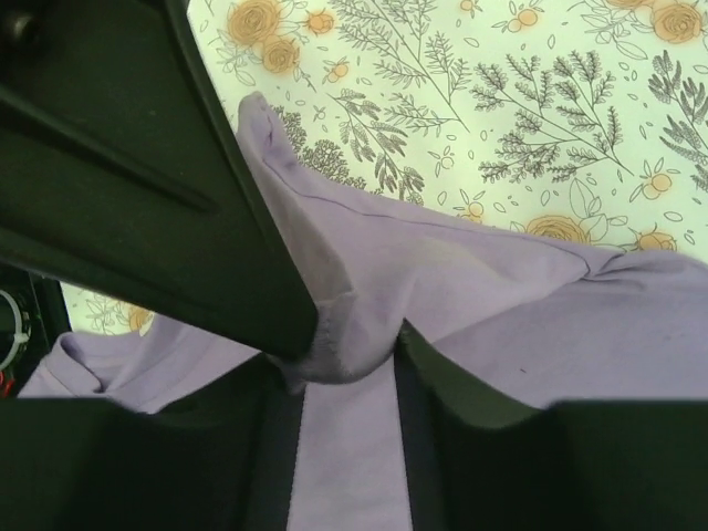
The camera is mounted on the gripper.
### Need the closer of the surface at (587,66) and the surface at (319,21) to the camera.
surface at (587,66)

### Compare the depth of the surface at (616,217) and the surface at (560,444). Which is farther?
surface at (616,217)

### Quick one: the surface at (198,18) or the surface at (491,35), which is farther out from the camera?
surface at (198,18)

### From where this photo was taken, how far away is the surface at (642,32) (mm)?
269

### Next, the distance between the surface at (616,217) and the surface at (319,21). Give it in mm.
248

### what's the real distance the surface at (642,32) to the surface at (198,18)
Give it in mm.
321

